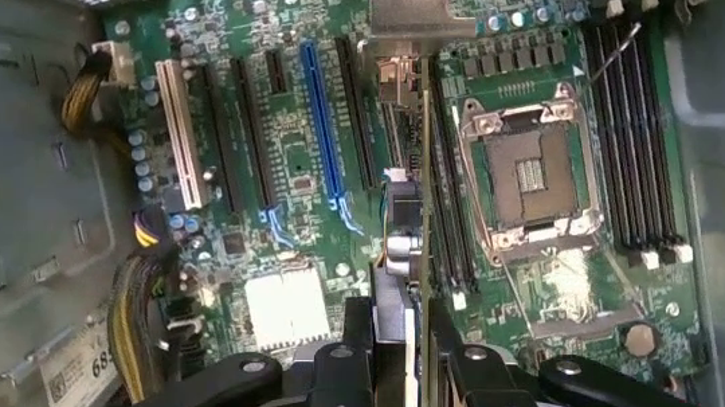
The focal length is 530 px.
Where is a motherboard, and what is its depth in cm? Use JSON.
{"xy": [281, 148], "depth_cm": 31.3}
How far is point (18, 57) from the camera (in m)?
0.235
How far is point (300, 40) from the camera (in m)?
0.309
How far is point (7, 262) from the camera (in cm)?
20.5
